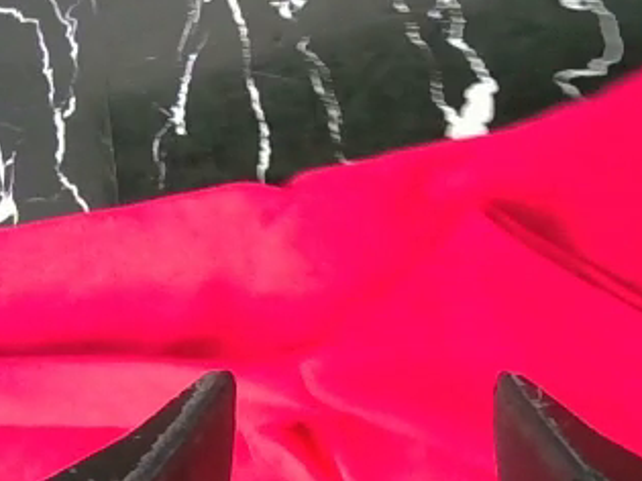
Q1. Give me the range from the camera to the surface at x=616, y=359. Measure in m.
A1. Roughly 0.208 m from the viewpoint.

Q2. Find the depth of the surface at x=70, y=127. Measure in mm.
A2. 295 mm.

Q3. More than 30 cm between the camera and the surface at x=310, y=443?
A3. No

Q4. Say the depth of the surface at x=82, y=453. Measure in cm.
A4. 28.4 cm, roughly.

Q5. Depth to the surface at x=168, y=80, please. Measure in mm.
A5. It's roughly 281 mm from the lens.

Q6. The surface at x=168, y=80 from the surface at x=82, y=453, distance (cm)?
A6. Approximately 13.4 cm.

